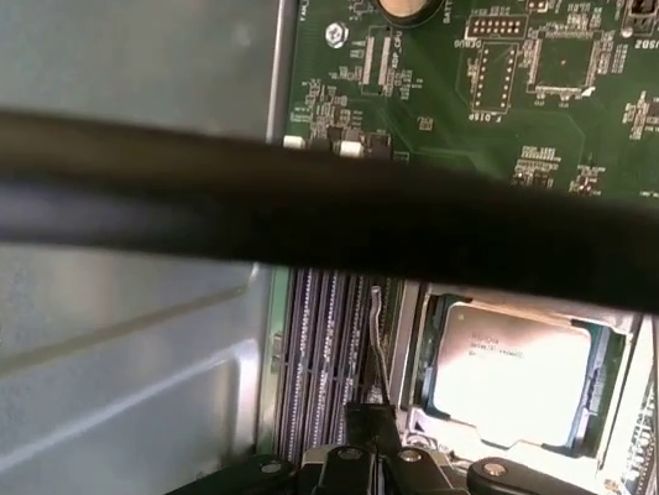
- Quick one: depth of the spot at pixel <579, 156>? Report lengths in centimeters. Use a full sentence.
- The photo places the spot at pixel <579, 156> at a depth of 14.2 centimetres.
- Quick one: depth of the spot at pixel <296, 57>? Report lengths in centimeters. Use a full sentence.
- The photo places the spot at pixel <296, 57> at a depth of 17.6 centimetres.
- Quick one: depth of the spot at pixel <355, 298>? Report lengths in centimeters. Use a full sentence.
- The photo places the spot at pixel <355, 298> at a depth of 17.4 centimetres.
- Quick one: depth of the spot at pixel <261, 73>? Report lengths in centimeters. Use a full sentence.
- The photo places the spot at pixel <261, 73> at a depth of 16.9 centimetres.
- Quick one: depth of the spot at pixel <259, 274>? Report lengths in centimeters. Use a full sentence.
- The photo places the spot at pixel <259, 274> at a depth of 18.3 centimetres.
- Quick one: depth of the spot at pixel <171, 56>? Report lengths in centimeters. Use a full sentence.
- The photo places the spot at pixel <171, 56> at a depth of 13.0 centimetres.
